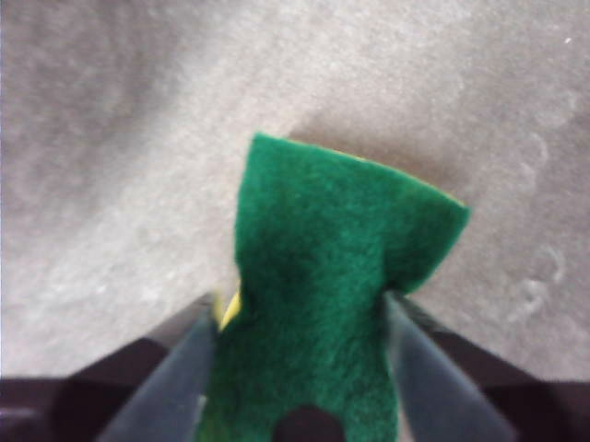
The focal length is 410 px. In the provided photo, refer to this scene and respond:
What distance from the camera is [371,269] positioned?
120mm

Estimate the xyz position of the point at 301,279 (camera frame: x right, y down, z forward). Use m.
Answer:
(0.000, 0.018, 0.122)

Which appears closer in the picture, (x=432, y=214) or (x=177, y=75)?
(x=432, y=214)

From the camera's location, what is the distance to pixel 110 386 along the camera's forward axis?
0.069 meters

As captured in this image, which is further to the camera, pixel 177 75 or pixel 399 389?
pixel 177 75

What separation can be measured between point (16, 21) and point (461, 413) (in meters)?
0.200

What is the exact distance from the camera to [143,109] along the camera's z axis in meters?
0.154

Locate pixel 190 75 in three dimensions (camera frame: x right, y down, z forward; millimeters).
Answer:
(-41, -53, 154)

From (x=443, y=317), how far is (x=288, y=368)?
0.198 feet

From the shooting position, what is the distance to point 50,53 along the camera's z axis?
0.523ft

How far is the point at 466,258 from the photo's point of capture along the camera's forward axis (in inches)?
5.75

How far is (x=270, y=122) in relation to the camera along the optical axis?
15.2 centimetres

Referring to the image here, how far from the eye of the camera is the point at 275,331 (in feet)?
0.404

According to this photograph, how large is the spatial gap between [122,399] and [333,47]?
0.130m

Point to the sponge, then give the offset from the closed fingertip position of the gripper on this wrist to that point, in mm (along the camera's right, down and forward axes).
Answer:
(323, 305), offset (6, -1, -13)

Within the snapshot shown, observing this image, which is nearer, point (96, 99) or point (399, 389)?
point (399, 389)

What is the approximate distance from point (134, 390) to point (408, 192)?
83mm

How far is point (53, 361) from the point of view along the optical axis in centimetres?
16.0
